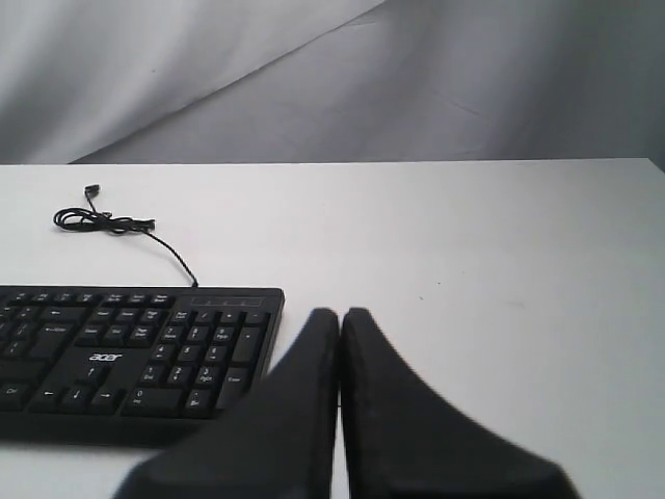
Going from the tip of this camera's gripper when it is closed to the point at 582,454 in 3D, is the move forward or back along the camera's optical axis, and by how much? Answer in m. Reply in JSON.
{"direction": "forward", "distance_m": 0.183}

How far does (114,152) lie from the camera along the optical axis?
100.4 centimetres

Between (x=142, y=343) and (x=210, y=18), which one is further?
(x=210, y=18)

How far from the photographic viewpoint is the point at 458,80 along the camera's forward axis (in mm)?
908

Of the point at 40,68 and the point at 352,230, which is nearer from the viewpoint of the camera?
the point at 352,230

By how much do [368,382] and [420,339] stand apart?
0.32m

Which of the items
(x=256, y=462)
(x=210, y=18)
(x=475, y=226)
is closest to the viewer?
(x=256, y=462)

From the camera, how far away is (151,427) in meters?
0.31

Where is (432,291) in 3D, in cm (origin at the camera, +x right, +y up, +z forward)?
(8.8, -5.5, 44.4)

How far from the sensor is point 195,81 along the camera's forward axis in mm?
921

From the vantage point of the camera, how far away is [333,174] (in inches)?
26.52

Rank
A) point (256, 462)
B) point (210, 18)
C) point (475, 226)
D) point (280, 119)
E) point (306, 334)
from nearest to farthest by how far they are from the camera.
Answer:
point (256, 462)
point (306, 334)
point (475, 226)
point (210, 18)
point (280, 119)

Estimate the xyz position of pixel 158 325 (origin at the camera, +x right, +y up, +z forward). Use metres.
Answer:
(-0.129, -0.073, 0.384)

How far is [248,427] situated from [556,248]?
1.589 feet

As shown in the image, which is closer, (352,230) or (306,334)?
(306,334)

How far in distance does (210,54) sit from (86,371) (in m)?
0.68

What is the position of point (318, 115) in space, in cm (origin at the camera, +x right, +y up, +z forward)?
(-2.5, 20.9, 95.1)

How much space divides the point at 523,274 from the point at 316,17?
595 mm

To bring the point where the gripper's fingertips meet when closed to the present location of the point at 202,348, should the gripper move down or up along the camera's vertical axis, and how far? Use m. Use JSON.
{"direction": "down", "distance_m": 0.050}

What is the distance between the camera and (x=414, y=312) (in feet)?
1.38

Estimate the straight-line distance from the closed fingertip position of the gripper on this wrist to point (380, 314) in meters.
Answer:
0.31

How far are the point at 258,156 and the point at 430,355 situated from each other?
2.278 feet

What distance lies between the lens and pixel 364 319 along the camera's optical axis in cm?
10.9

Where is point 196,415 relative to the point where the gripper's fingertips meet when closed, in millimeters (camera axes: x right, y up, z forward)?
(-83, -79, 192)

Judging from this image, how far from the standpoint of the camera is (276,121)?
95.8cm

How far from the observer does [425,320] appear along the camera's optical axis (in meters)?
0.41
